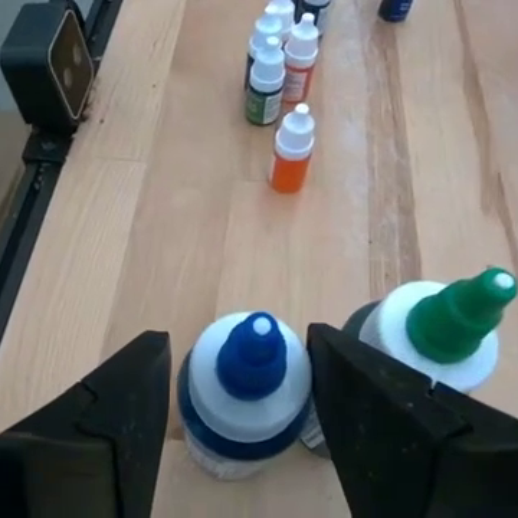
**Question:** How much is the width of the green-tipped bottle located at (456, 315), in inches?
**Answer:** around 0.5 in

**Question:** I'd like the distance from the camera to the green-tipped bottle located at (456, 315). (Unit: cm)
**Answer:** around 9.0 cm

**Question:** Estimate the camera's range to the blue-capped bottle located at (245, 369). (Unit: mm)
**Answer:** around 92 mm

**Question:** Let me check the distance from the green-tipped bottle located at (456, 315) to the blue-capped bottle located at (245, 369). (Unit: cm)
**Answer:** around 4.2 cm

